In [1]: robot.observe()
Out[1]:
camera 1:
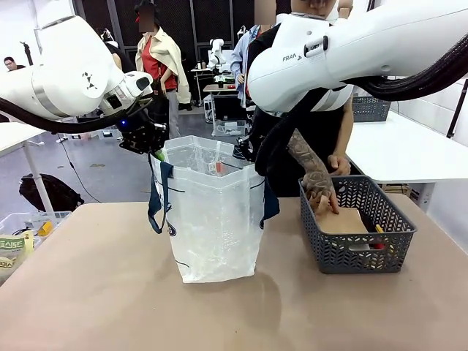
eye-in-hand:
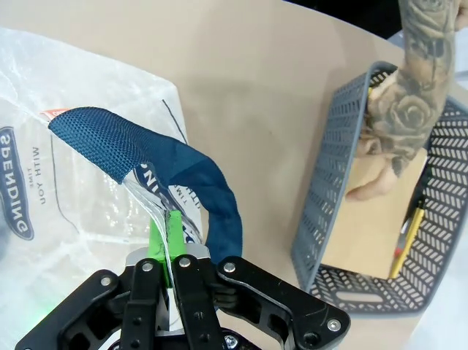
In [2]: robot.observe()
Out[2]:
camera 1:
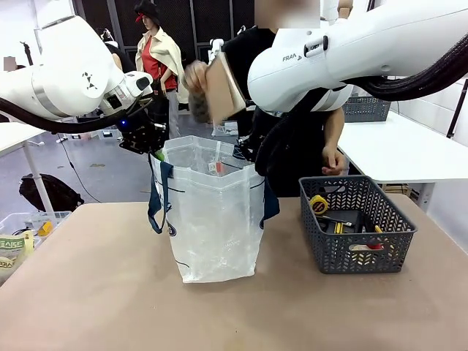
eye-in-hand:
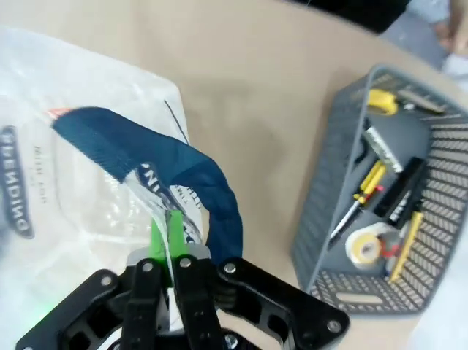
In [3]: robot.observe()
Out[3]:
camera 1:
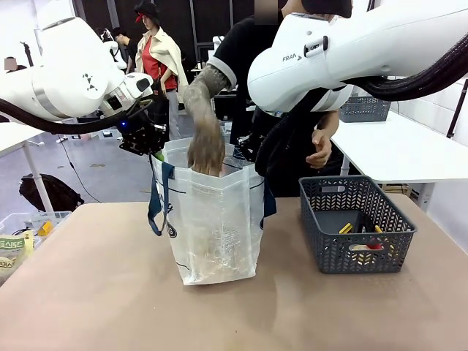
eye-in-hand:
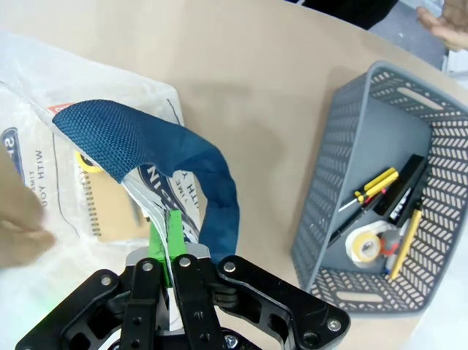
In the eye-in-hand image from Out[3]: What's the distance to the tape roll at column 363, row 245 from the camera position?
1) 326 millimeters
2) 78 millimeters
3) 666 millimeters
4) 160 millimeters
1
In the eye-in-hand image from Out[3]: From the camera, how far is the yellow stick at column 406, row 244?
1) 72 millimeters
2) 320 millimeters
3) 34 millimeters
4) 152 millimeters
2
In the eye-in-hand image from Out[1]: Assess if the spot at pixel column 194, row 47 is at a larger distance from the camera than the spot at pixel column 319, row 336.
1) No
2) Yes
2
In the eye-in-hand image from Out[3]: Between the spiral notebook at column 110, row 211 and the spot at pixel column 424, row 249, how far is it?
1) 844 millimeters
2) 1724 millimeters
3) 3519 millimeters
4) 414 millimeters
4
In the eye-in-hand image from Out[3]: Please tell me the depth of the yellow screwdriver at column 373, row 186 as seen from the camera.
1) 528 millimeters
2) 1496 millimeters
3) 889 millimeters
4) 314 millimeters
4
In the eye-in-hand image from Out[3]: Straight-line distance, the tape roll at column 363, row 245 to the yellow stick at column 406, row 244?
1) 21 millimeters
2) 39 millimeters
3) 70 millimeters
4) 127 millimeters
3
